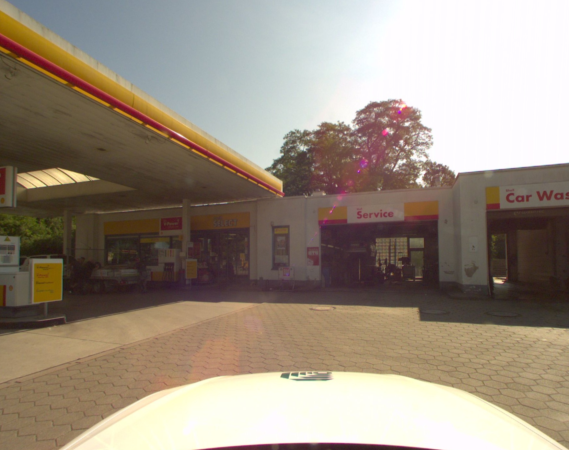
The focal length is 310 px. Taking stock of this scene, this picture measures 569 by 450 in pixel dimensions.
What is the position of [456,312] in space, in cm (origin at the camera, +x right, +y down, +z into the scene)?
(454, 227, 786)

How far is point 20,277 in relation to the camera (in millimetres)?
7670

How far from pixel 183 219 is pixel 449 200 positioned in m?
13.0

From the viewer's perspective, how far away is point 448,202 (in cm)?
1349

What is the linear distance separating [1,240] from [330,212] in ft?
38.5

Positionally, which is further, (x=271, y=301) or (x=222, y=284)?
(x=222, y=284)

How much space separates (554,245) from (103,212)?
2445cm

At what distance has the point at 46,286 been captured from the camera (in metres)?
7.53

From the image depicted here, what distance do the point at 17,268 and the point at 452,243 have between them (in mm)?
14909

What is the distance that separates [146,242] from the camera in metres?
19.6

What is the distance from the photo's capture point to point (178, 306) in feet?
34.0

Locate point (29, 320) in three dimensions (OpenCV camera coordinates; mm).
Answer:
(-5790, 2162, 7342)

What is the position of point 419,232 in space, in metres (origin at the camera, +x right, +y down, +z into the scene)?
(9.41, 0.55, 21.30)

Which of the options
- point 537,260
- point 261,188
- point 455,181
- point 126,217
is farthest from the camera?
point 126,217

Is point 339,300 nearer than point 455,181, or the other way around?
point 339,300

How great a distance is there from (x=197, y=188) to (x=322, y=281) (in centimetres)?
737

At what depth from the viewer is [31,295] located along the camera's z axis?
734cm

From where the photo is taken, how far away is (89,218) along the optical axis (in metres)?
21.0

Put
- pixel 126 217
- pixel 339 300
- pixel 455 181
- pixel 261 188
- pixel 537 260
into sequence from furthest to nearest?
1. pixel 126 217
2. pixel 537 260
3. pixel 261 188
4. pixel 455 181
5. pixel 339 300

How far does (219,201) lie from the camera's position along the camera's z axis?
17.7m

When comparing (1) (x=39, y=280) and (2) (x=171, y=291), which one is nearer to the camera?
(1) (x=39, y=280)

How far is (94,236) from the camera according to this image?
20904 millimetres

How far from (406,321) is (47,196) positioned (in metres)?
18.7
